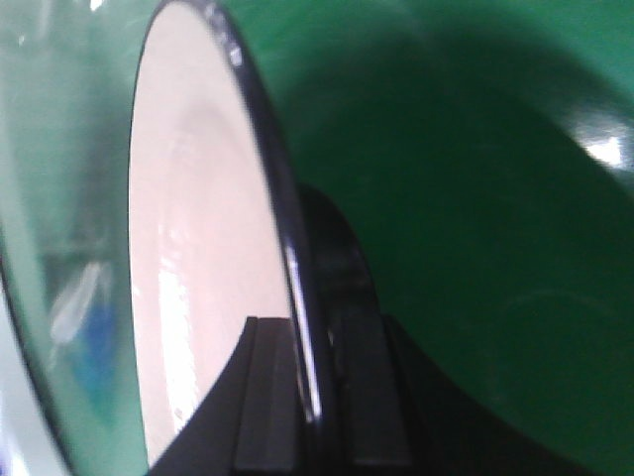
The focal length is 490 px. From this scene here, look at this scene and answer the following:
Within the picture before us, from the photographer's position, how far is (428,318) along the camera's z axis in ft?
0.59

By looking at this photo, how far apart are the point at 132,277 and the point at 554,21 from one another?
21.6 cm

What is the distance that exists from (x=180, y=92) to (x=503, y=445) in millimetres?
145

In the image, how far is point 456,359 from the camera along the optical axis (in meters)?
0.17

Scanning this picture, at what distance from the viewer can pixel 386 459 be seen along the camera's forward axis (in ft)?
0.23

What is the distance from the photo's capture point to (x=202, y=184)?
0.20 metres

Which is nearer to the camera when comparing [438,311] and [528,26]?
[528,26]

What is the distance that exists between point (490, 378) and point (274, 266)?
8.1cm

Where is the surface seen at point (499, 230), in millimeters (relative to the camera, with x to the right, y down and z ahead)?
(58, 2, 156)

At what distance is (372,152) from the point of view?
0.635 ft

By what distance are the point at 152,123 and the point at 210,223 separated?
4.8 cm

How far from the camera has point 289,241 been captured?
3.53 inches

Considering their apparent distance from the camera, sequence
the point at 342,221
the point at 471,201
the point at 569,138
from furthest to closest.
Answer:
the point at 342,221 → the point at 471,201 → the point at 569,138

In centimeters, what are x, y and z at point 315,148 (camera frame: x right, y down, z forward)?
(-0.1, -3.3, 21.7)

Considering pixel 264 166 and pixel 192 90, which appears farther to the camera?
pixel 192 90

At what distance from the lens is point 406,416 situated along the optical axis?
75 mm

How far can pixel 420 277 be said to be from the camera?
0.18m

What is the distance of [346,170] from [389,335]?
116mm

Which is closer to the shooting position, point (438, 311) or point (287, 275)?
point (287, 275)

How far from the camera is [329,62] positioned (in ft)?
0.69

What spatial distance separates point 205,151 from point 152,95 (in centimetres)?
3.5

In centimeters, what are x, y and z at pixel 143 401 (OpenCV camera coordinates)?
(-9.4, 9.6, 26.8)

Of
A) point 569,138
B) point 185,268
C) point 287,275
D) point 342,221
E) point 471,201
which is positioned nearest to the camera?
point 287,275
